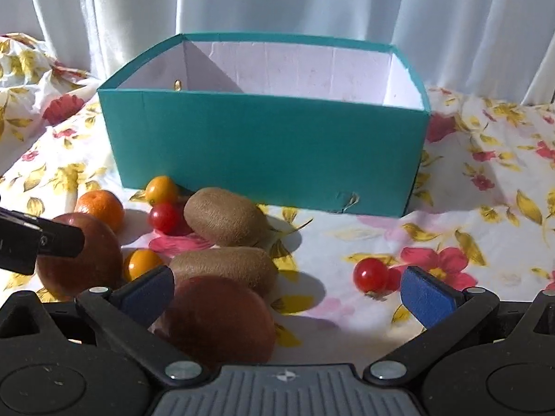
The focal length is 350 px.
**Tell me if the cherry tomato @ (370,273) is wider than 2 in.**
Nope.

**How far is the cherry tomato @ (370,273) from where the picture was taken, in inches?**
Roughly 9.2 in.

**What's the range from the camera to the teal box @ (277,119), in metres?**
Roughly 0.258 m.

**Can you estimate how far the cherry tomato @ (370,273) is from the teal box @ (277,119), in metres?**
Roughly 0.131 m.

